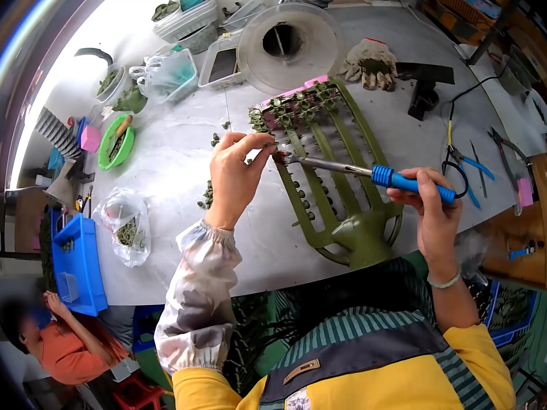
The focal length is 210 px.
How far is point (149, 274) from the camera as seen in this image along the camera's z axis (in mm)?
482

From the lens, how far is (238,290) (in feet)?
1.355

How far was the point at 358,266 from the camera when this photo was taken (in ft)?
0.985

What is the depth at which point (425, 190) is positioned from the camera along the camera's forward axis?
0.611 feet

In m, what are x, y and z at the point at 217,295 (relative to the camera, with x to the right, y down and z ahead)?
(-0.089, 0.139, 0.298)

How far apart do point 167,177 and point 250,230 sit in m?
0.285

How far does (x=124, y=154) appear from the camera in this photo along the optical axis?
1.771ft

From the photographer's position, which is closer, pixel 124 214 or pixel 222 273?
pixel 222 273

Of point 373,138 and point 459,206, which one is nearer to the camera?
point 459,206

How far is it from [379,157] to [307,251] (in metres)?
0.218

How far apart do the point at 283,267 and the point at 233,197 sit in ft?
0.631

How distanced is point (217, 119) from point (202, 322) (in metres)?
0.451

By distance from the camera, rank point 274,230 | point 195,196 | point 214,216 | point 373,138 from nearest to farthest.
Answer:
point 214,216
point 373,138
point 274,230
point 195,196

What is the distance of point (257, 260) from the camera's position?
1.347ft

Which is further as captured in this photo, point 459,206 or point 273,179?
point 273,179

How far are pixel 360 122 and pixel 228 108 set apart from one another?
1.085 feet

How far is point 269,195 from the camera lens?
1.387 feet

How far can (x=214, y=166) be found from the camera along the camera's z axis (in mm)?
283

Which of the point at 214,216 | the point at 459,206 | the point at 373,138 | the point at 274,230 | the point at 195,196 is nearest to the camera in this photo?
the point at 459,206

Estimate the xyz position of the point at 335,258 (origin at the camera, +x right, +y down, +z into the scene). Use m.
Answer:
(0.103, 0.088, 0.332)

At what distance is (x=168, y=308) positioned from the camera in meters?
0.269

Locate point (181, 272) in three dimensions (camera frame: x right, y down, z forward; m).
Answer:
(-0.139, 0.099, 0.283)

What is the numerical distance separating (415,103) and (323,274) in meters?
0.410
